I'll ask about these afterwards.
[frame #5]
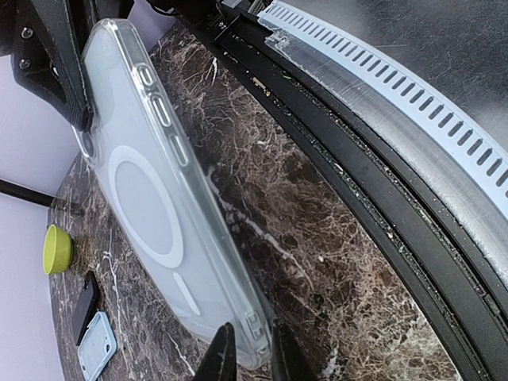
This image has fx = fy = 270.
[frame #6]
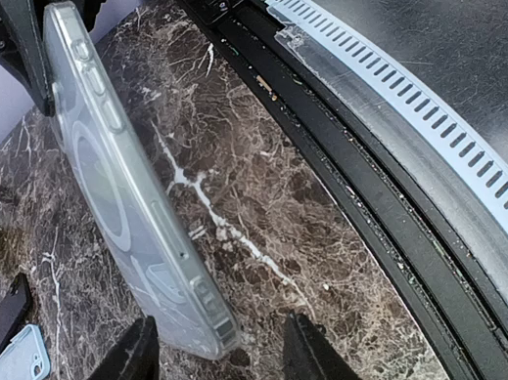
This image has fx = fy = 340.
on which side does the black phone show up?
left
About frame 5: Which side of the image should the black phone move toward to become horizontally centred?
right
